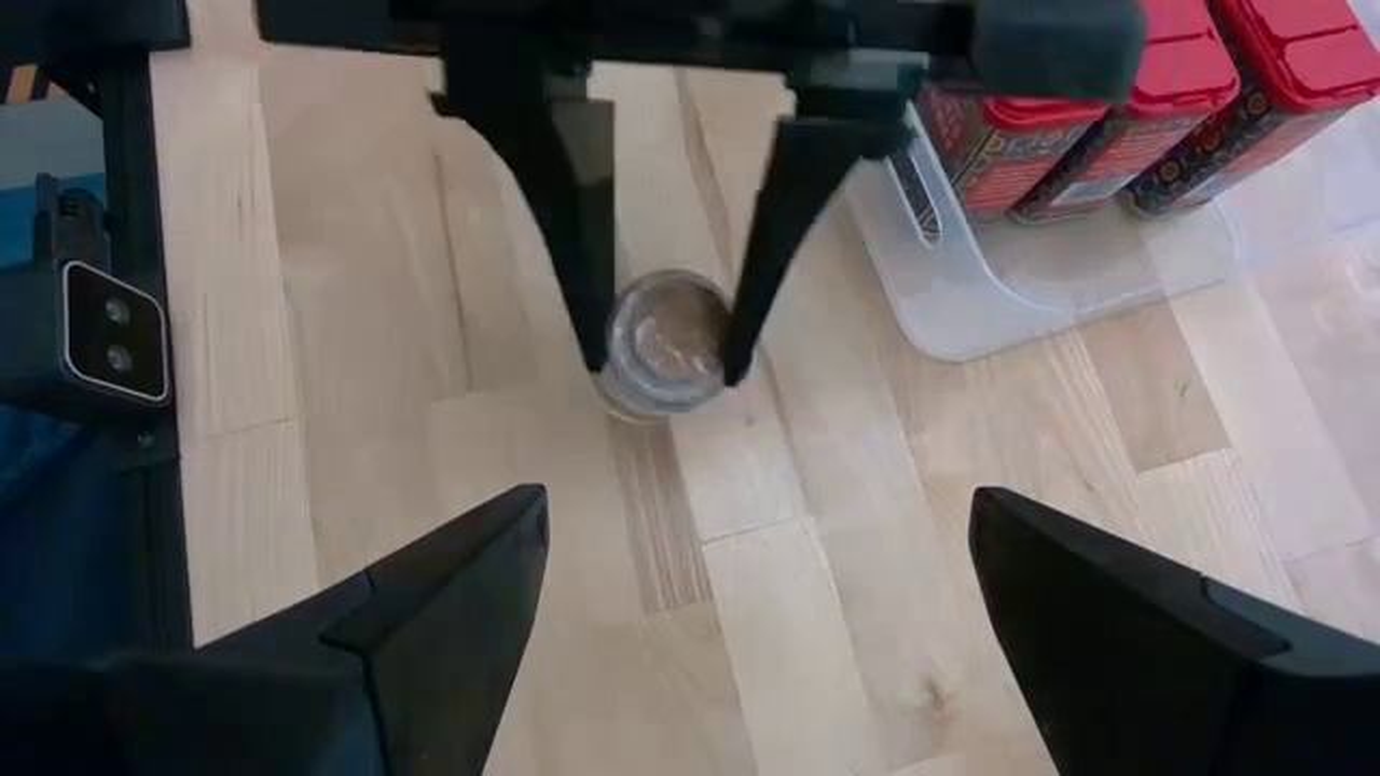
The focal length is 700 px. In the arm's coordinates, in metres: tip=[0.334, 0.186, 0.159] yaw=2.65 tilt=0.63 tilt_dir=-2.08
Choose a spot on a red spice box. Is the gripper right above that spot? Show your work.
Red spice box: pixel (1187, 89)
Going straight down, the gripper lands at: (713, 550)
Error right in the picture: about 0.160 m
Error up in the picture: about 0.151 m
Picture right, in the arm's axes = (cos(yaw), sin(yaw)) = (cos(2.65), sin(2.65)) = (-0.882, 0.472)
Picture up, in the arm's axes = (-sin(yaw), cos(yaw)) = (-0.472, -0.882)
Move = error right * picture right + error up * picture up = 0.160 * (-0.882, 0.472) + 0.151 * (-0.472, -0.882) = (-0.212, -0.058) m
Goal = tip + move = (0.334, 0.186) + (-0.212, -0.058) = (0.122, 0.128) m
Distance to move = sqrt((-0.212)^2 + (-0.058)^2) = 0.220 m
Lined up (within 0.02 m)? 0.220 >= 0.02, so no
